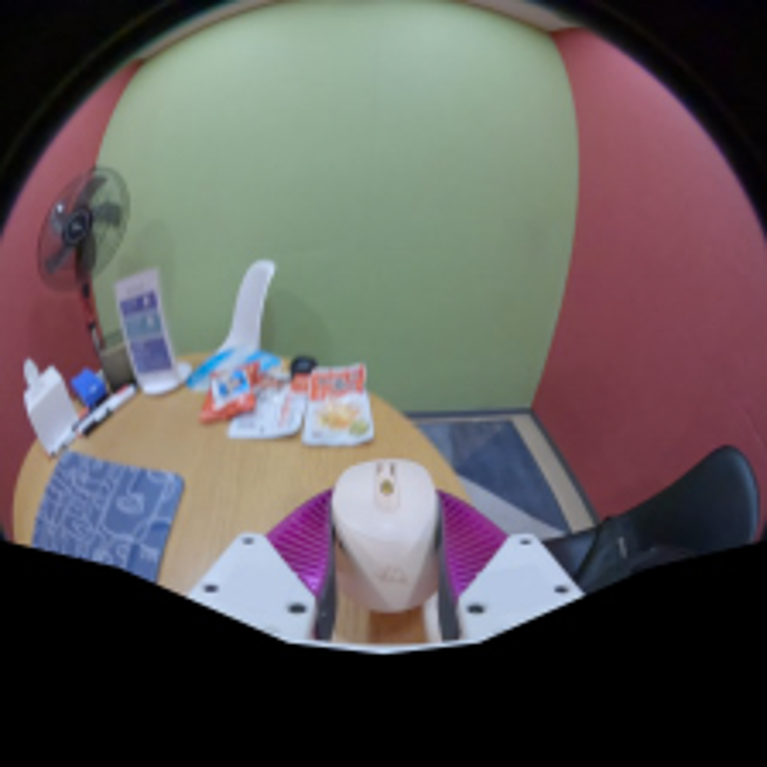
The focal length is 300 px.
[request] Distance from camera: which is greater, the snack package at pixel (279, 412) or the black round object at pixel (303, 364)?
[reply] the black round object
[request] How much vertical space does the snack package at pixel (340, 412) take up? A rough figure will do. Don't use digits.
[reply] two centimetres
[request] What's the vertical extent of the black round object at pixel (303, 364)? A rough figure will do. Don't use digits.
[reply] two centimetres
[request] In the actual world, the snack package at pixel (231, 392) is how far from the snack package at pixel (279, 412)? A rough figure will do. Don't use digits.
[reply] eight centimetres
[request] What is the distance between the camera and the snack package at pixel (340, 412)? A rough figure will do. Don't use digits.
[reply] thirty-nine centimetres
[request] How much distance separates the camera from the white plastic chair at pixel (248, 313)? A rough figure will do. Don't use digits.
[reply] eighty-three centimetres
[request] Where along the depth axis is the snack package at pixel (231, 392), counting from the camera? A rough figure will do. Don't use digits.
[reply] thirty-seven centimetres
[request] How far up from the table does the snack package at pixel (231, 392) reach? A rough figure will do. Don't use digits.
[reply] four centimetres
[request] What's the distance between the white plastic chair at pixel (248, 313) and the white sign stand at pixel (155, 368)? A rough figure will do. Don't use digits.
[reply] forty-eight centimetres
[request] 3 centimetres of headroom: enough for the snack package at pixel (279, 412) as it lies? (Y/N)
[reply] Y
